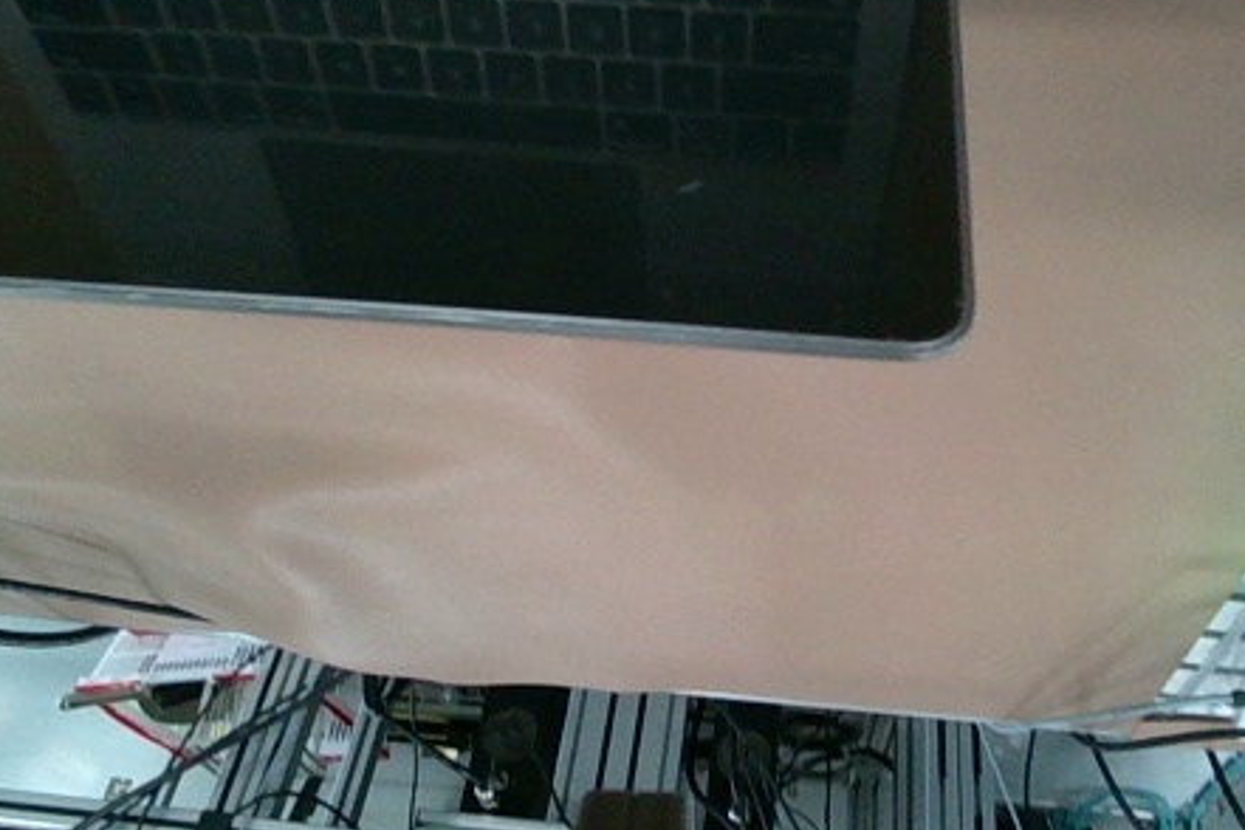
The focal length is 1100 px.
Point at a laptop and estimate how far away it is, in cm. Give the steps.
Location: (543, 52)
Edge pixels: (9, 66), (952, 66)
Size in pixels = 952 - 9 = 943 px
Physical size ≈ 17.9 cm
Depth = focal length · physical size / size in pixels = 1100 · 17.9 / 943 = 20.9 cm
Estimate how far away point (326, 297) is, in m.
0.165
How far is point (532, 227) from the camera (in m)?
0.173
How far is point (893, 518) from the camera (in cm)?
53.9
